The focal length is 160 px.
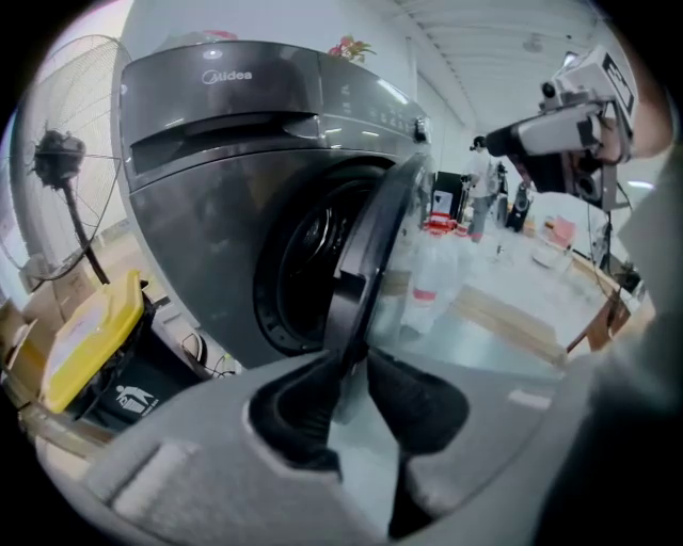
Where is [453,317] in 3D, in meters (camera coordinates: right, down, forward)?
(0.658, 0.292, 0.866)

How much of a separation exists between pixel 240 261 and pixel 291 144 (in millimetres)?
138

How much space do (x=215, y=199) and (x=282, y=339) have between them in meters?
0.246

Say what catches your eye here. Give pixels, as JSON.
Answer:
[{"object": "standing fan", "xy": [63, 160]}]

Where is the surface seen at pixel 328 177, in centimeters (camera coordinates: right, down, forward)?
(-2.3, -11.8, 18.7)

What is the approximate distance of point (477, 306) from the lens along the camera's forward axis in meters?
0.970

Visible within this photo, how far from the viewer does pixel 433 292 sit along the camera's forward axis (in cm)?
61.7

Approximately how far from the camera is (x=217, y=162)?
104mm

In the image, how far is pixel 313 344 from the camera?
1.130 feet

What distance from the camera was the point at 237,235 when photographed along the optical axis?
0.146 metres

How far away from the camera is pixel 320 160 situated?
167mm

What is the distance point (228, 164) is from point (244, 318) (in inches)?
7.23

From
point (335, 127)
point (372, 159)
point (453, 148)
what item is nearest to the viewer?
point (335, 127)

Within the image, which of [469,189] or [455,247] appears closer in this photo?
[455,247]

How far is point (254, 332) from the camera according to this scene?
212 mm

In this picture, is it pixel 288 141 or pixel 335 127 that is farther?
pixel 335 127

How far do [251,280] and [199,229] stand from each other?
0.083m

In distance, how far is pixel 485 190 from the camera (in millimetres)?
1487
